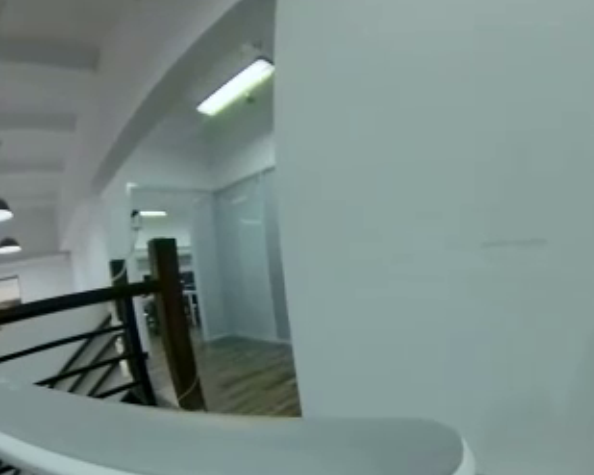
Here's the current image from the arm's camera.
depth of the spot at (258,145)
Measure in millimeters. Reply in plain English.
Looking through the camera, the spot at (258,145) is about 4125 millimeters away.
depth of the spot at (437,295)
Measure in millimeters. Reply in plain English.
Looking through the camera, the spot at (437,295) is about 613 millimeters away.
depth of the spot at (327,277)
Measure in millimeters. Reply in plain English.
Looking through the camera, the spot at (327,277) is about 847 millimeters away.
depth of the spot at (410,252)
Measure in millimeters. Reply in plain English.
Looking through the camera, the spot at (410,252) is about 668 millimeters away.
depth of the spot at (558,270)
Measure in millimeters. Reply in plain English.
Looking through the camera, the spot at (558,270) is about 429 millimeters away.
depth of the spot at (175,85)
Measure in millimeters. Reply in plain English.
Looking through the camera, the spot at (175,85) is about 1766 millimeters away.
